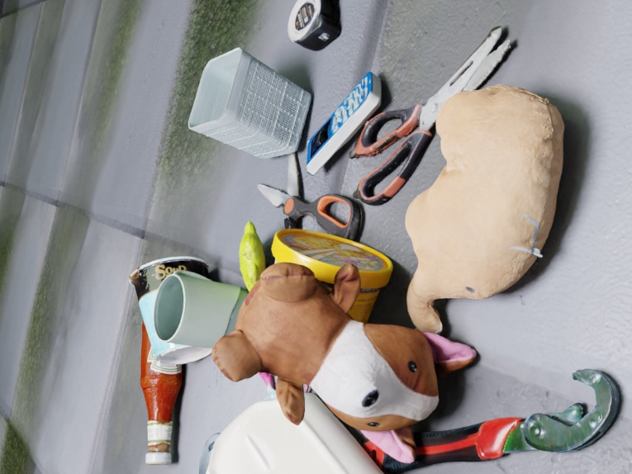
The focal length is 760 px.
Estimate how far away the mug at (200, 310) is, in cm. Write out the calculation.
Edges: (155, 300), (235, 323)
True span: about 10.3 cm
Span in pixels = sqrt((235 - 155)^2 + (323 - 300)^2) = 83 px
Depth = focal length * true span / span in pixels = 760 * 10.3 / 83 = 94.3 cm
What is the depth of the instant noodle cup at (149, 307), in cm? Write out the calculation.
Edges: (170, 257), (170, 368)
True span: about 14.8 cm
Span in pixels = 368 - 257 = 111 px
Depth = focal length * true span / span in pixels = 760 * 14.8 / 111 = 101.3 cm
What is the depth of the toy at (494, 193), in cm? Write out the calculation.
Edges: (520, 87), (438, 334)
True span: about 21.5 cm
Span in pixels = sqrt((520 - 438)^2 + (334 - 87)^2) = 260 px
Depth = focal length * true span / span in pixels = 760 * 21.5 / 260 = 62.8 cm
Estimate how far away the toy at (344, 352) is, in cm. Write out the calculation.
Edges: (248, 291), (429, 415)
True span: about 18.6 cm
Span in pixels = sqrt((429 - 248)^2 + (415 - 291)^2) = 219 px
Depth = focal length * true span / span in pixels = 760 * 18.6 / 219 = 64.5 cm
